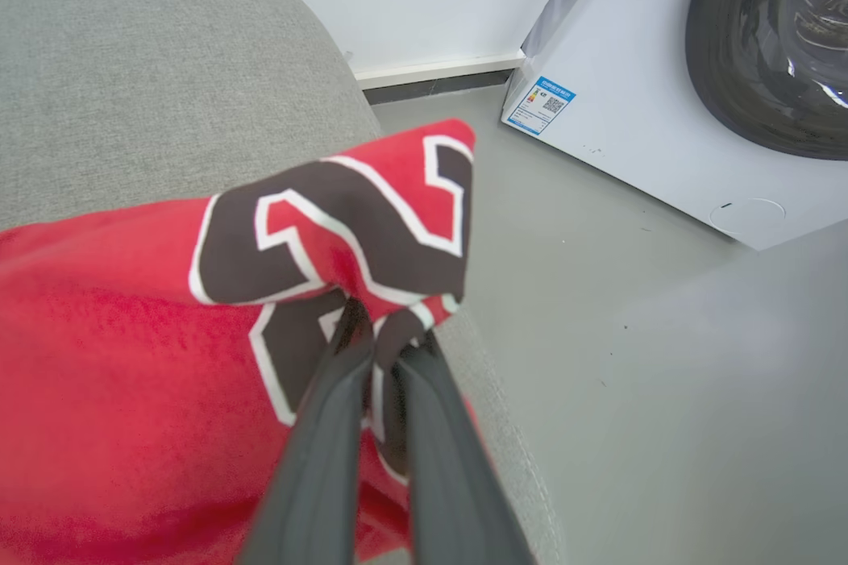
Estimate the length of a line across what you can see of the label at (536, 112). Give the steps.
Actual size ≈ 9.9 cm
Opposite edges: (523, 129), (558, 85)
Apparent size = √((558 − 523)² + (129 − 85)²) = 56 px
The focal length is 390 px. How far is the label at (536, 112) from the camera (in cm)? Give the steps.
Distance from the camera = focal length × actual size ÷ apparent size = 390 × 9.9 ÷ 56 = 68.9 cm
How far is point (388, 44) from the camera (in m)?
0.60
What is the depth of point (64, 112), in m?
0.19
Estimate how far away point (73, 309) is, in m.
0.15
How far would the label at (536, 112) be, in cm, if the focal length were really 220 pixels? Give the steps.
Distance from the camera = focal length × actual size ÷ apparent size = 220 × 9.9 ÷ 56 = 38.9 cm
